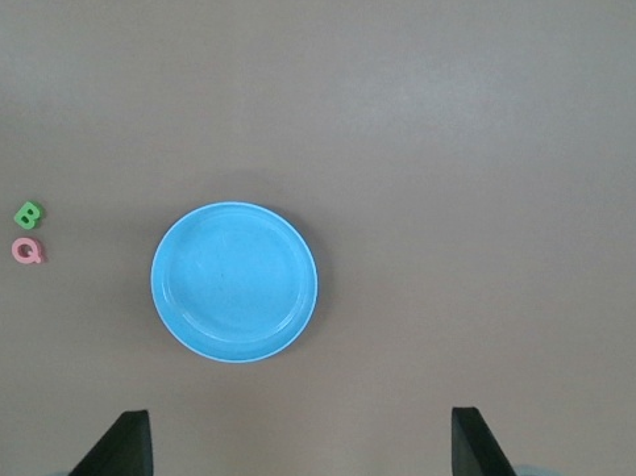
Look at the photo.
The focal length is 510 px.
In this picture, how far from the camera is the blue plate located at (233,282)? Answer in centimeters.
63.0 cm or so.
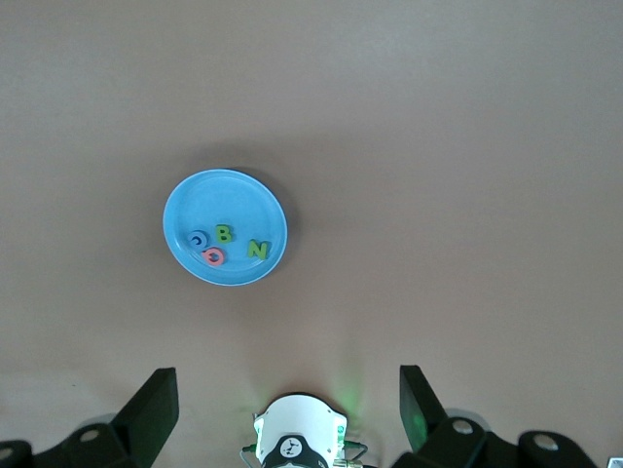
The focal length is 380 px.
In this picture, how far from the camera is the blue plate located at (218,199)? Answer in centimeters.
60.1 cm or so.
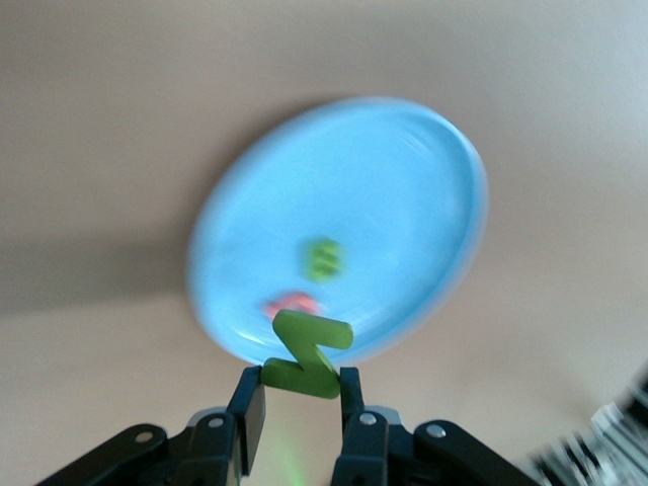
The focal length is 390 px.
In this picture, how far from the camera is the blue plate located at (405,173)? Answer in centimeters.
25.6 cm or so.
